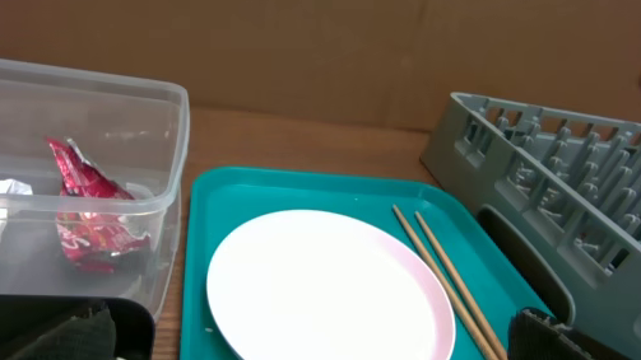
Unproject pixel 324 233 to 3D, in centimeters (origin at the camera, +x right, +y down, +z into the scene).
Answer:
(0.3, 4.9, 37.9)

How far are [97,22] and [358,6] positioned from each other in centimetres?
33.8

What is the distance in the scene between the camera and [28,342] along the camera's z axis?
0.226ft

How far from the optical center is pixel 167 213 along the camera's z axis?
9.17 inches

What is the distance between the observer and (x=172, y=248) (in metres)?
0.32

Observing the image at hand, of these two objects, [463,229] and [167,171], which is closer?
[167,171]

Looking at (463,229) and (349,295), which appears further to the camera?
(463,229)

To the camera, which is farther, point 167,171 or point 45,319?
point 167,171

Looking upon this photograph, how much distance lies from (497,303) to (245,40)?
1.435 feet

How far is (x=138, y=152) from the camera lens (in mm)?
380

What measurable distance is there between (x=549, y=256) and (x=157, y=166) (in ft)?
1.23

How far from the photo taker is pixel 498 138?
470 mm

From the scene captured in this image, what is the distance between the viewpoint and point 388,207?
1.523 ft

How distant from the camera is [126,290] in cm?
25.3

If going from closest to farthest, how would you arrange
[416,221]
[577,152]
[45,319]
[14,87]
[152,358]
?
[45,319] < [152,358] < [14,87] < [416,221] < [577,152]

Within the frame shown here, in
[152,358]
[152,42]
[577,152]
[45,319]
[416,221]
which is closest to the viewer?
[45,319]

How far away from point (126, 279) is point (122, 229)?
44 mm

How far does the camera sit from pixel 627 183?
62.5 cm

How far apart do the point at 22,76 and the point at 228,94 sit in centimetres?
28.9

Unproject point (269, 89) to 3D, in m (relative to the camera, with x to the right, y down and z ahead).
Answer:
(-0.074, -0.132, 0.601)

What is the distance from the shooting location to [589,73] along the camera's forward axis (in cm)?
71.4

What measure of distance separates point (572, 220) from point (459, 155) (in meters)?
0.18

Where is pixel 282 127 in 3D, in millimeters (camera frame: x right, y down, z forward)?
(-55, -74, 589)
